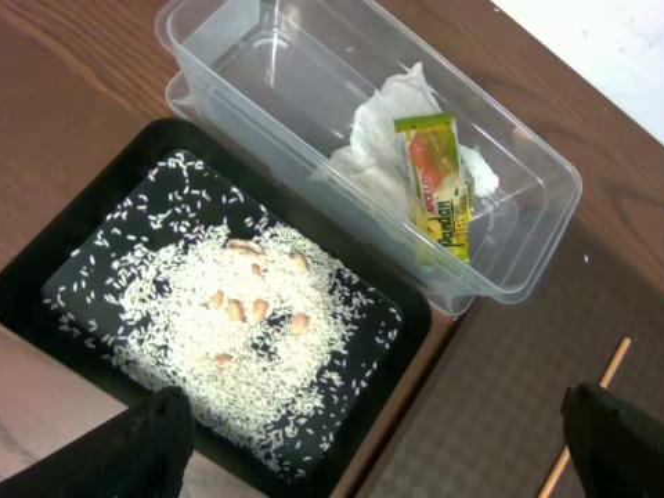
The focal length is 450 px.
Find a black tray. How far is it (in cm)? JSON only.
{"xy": [38, 269], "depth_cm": 32.6}
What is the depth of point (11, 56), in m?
0.360
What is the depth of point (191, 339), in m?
0.351
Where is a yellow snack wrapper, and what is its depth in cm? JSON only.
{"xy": [441, 184], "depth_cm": 39.5}
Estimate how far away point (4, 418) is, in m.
0.310
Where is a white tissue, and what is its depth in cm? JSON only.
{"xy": [367, 161], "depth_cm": 40.4}
